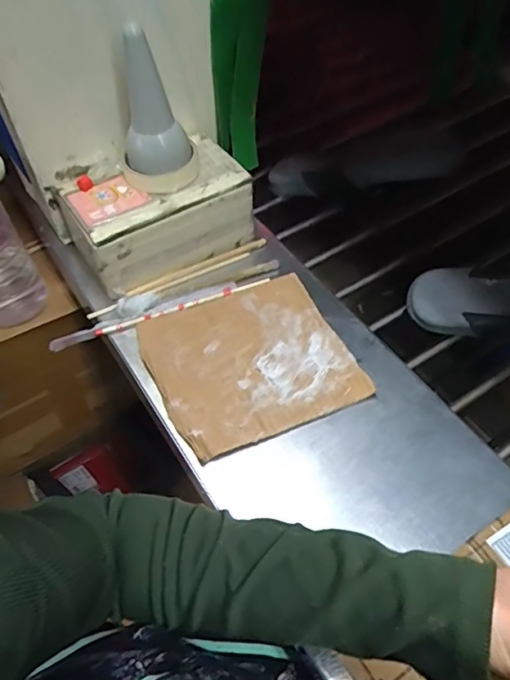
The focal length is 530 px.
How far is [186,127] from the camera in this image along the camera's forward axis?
62.3 centimetres

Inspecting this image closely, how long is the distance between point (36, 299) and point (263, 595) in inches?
21.44

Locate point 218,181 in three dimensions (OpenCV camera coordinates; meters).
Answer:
(-0.041, -0.178, 0.597)

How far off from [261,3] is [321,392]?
0.454 metres

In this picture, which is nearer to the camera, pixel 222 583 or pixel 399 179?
pixel 222 583

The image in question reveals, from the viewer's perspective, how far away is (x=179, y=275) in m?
0.620

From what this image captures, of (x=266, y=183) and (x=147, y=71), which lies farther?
(x=266, y=183)

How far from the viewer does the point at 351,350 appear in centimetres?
55.6

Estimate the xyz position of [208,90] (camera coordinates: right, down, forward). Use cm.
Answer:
(-5.7, -30.2, 64.3)

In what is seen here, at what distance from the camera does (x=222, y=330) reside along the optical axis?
0.563 metres

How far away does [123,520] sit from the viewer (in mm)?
333

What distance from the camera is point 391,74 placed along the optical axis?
32.55 inches

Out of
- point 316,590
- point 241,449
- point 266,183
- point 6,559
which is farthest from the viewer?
point 266,183

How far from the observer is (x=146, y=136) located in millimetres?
565

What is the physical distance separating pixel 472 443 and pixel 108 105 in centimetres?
53.1

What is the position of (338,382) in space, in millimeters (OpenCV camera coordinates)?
(82, 41, 523)

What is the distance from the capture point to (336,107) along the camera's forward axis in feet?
2.737

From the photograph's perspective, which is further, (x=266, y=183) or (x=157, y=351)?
(x=266, y=183)

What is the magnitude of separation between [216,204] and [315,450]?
0.950ft

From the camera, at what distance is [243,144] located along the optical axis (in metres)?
0.734

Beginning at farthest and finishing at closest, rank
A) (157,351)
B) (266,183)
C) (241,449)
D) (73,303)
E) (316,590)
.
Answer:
(266,183) → (73,303) → (157,351) → (241,449) → (316,590)

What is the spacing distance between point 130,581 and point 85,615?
33mm

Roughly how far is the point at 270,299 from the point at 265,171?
31.0 centimetres
